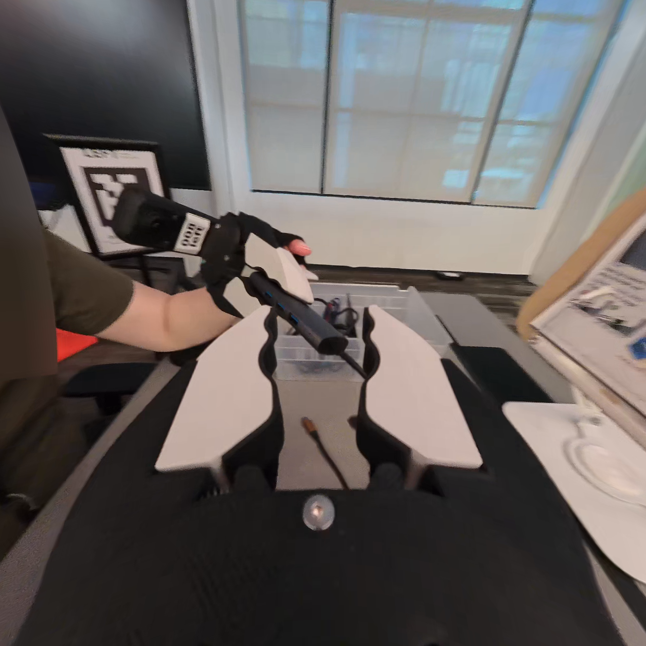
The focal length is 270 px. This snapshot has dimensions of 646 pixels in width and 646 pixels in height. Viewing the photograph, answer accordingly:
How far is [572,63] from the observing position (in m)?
2.26

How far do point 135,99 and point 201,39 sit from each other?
142.3 centimetres

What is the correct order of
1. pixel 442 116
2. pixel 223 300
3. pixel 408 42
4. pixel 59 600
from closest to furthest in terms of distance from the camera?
1. pixel 59 600
2. pixel 223 300
3. pixel 408 42
4. pixel 442 116

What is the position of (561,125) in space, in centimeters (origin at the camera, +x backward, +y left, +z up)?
(-247.3, -217.2, 180.1)

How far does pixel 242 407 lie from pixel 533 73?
140.34 inches

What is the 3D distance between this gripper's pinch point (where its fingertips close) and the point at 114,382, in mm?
647

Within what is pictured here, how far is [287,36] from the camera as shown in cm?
216.2

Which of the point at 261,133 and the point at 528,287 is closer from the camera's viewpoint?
the point at 261,133

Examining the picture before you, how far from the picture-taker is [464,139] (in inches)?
99.19

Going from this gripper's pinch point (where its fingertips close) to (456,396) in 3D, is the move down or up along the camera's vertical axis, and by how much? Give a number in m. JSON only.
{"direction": "down", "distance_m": 0.028}

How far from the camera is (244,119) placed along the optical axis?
2414mm

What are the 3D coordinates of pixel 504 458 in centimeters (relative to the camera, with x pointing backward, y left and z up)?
(-6.3, -4.2, -3.1)

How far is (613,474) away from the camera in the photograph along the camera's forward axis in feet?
1.12

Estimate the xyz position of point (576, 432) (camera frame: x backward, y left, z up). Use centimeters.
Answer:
(-40.4, -37.8, -16.4)

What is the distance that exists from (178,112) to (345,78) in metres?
1.83

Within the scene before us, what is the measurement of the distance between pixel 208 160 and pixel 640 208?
144.8 cm

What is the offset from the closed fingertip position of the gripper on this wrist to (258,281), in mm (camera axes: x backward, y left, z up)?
(-89, 54, 30)

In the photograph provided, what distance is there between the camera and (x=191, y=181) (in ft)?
4.24

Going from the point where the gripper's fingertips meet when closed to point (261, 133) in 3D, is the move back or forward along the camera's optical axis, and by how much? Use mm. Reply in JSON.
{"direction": "forward", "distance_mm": 2326}

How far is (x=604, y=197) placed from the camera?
2371 mm

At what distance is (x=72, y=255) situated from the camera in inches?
14.71

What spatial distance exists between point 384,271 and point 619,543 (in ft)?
9.71

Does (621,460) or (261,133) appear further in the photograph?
(261,133)

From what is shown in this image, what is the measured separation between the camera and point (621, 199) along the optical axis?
247.4 centimetres

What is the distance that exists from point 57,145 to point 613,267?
1.10 m

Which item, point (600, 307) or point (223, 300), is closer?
point (223, 300)

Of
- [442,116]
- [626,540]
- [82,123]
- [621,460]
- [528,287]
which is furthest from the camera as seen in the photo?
[528,287]
